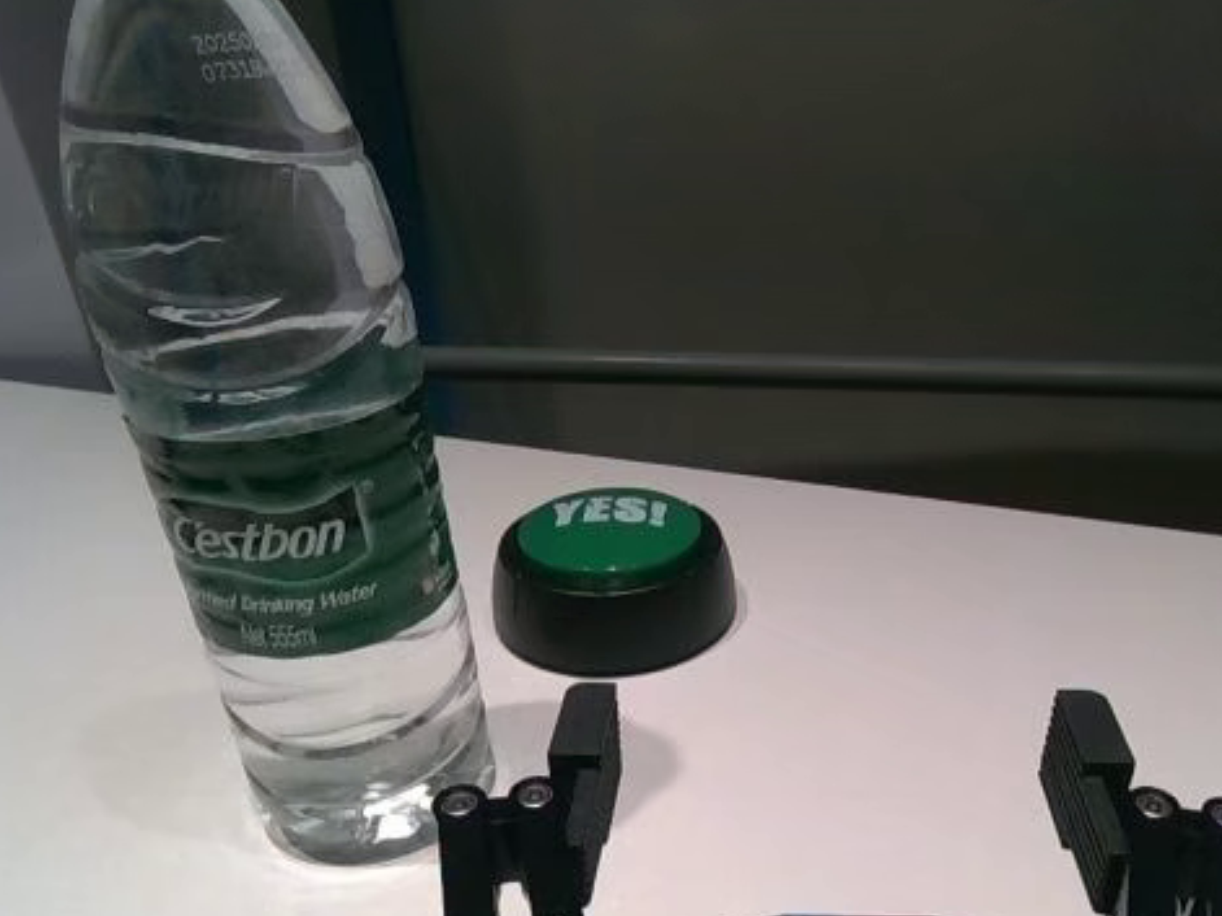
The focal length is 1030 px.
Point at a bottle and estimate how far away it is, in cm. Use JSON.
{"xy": [271, 476], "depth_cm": 20.9}
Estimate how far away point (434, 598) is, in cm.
25.0
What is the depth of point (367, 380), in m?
0.21
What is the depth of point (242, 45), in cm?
18.2
